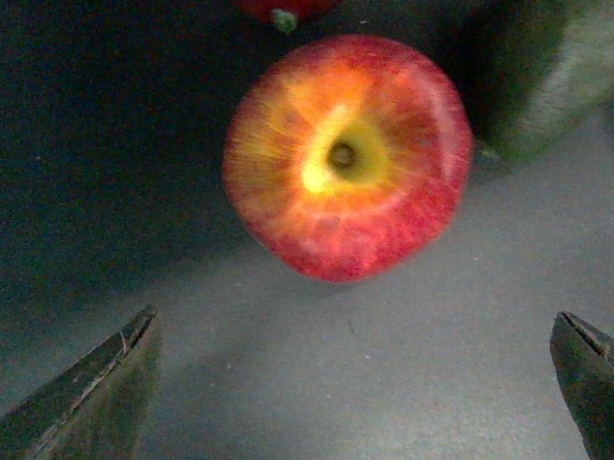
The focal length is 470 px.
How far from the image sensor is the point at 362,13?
193 mm

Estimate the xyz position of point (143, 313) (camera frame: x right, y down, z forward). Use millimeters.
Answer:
(-33, 17, 96)

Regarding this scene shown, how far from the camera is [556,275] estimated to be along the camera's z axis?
0.20m

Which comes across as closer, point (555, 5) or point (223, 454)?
point (555, 5)

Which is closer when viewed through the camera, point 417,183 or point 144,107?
point 417,183

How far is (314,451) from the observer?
0.19 m

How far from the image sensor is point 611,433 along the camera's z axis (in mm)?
82

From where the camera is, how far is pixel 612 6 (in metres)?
0.14

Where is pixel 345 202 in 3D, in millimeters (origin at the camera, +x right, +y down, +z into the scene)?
(10, -8, 128)

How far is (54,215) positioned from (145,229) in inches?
1.41

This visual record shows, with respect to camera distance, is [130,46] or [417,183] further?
[130,46]

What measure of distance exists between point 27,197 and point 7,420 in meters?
0.14

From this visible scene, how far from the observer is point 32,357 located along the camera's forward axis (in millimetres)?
185

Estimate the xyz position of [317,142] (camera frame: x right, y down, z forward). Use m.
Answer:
(0.003, -0.023, 0.125)

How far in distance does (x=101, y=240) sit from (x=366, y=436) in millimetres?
132

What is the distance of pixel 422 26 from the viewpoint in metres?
0.19

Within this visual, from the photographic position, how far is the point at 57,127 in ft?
0.61

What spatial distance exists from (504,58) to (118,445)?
0.16 m

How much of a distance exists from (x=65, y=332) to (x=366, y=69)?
15.1cm

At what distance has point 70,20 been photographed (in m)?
0.19

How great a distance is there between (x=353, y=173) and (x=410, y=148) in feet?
0.06
